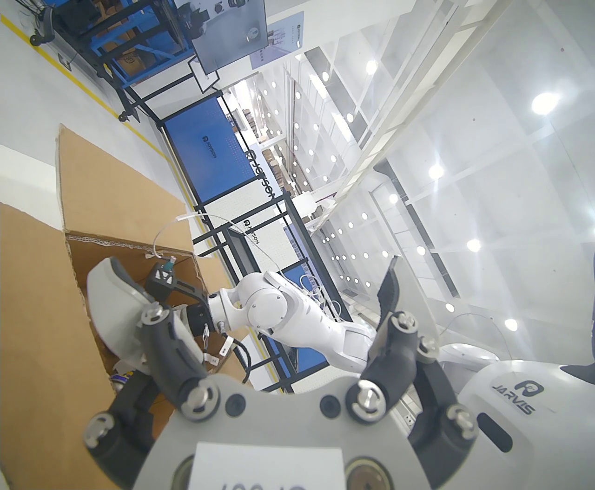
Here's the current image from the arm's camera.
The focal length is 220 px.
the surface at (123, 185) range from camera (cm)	30.9
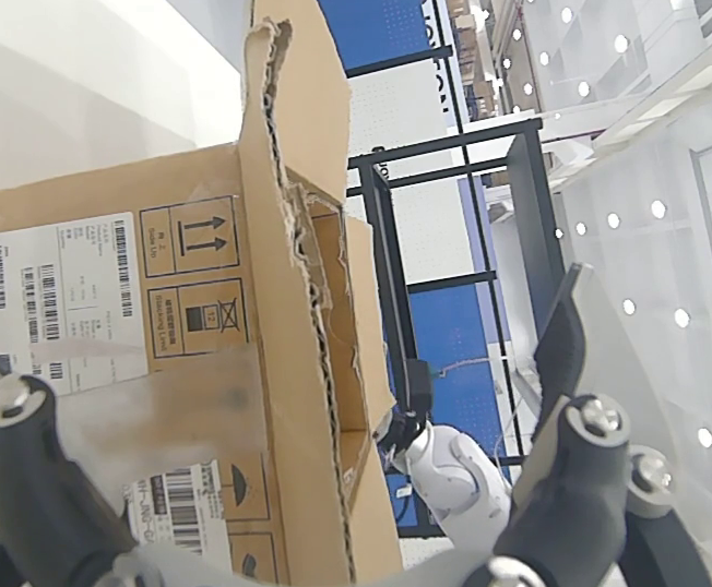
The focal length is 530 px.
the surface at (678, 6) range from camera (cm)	421.1
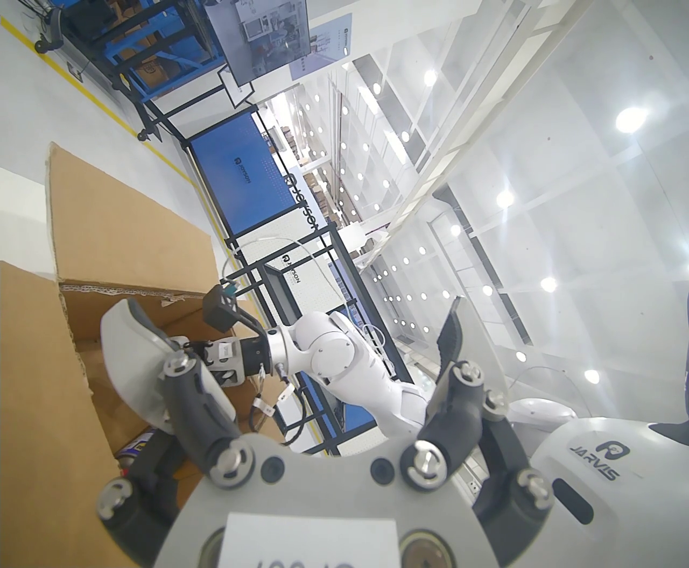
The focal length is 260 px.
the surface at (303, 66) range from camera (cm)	302.0
